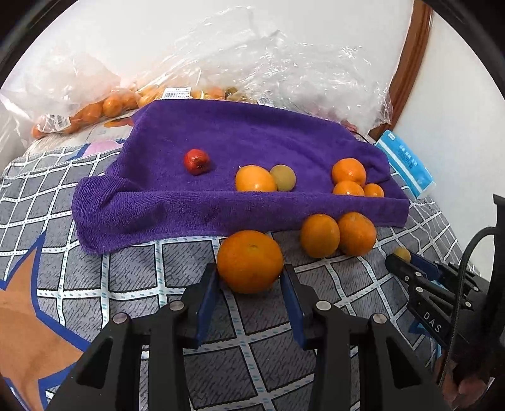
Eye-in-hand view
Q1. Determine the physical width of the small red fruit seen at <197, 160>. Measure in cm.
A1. 2 cm

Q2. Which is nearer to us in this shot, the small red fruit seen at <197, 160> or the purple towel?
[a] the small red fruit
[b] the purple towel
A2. b

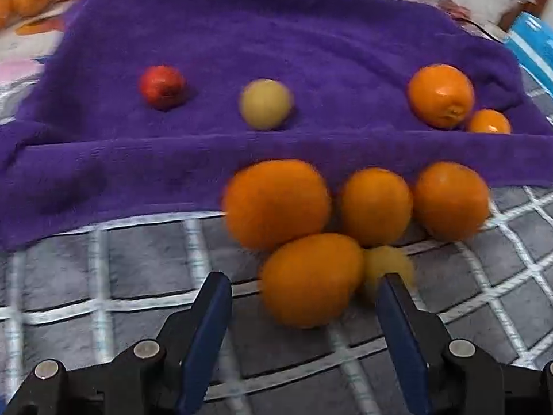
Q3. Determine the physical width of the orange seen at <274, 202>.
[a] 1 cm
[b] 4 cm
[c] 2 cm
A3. b

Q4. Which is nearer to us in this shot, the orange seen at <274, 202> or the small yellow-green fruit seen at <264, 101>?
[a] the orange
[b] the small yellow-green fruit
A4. a

